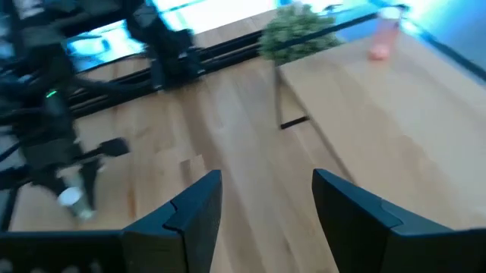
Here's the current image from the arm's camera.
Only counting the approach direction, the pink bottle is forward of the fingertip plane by 230mm.
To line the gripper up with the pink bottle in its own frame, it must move 91mm up.
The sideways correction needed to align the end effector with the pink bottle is 160mm right.
